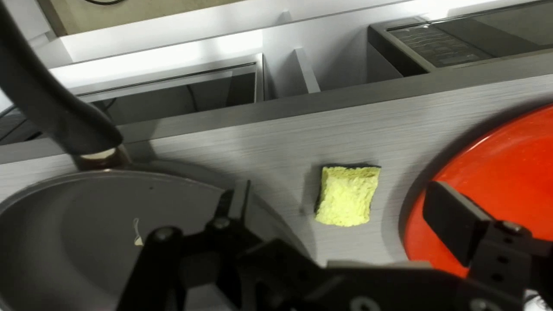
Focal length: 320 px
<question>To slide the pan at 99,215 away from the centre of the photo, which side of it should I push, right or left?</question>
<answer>right</answer>
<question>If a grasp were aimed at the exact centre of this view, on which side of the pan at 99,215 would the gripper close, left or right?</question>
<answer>right</answer>
